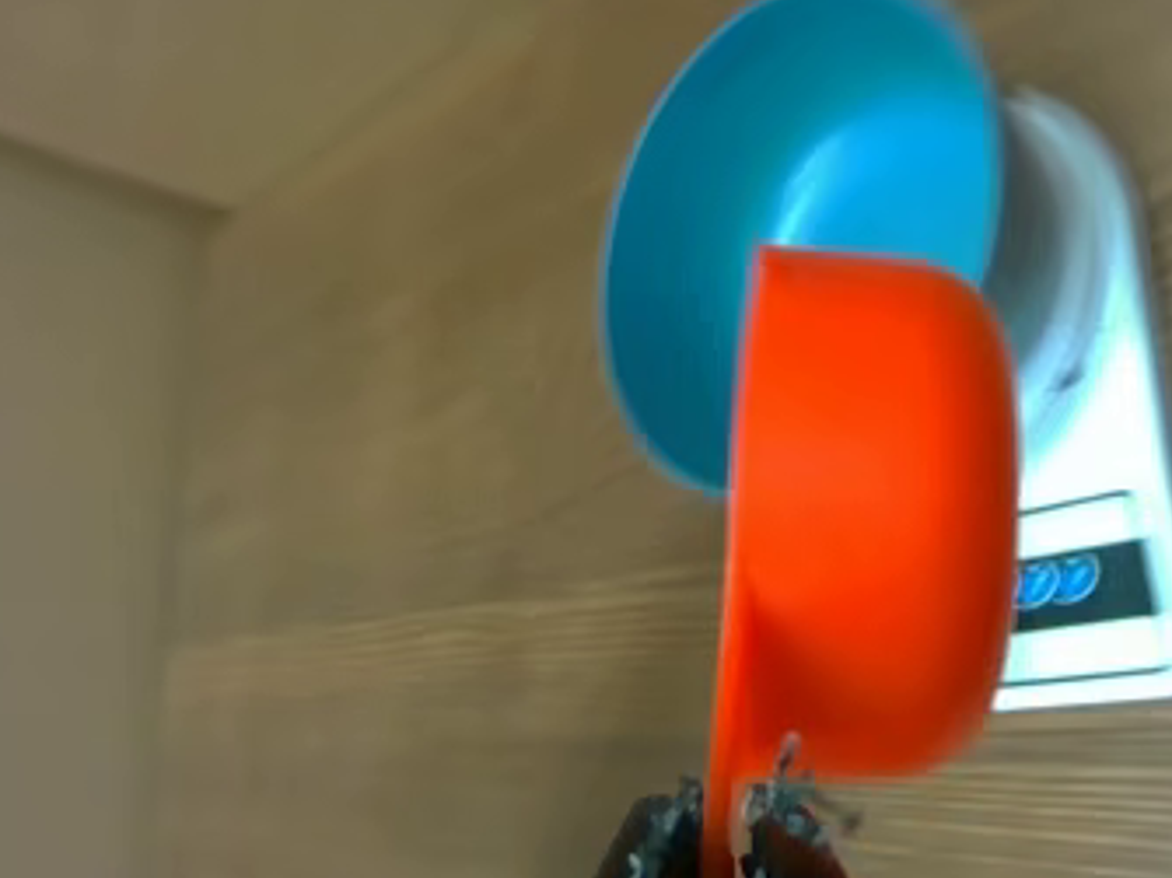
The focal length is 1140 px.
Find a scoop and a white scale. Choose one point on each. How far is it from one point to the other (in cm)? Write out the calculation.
Scoop: pixel (872, 459), depth ≈ 10.0 cm
White scale: pixel (1114, 620), depth ≈ 34.4 cm
Offset across the image ≈ 11.3 cm
Depth offset = 34.4 - 10.0 = 24.4 cm
Straight-line distance = √(offset across the image² + depth offset²) = √(11.3² + 24.4²) = 26.9 cm
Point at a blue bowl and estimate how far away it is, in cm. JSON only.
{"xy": [816, 145], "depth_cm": 41.7}
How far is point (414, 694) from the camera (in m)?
0.646
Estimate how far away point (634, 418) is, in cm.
38.9
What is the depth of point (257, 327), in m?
0.897
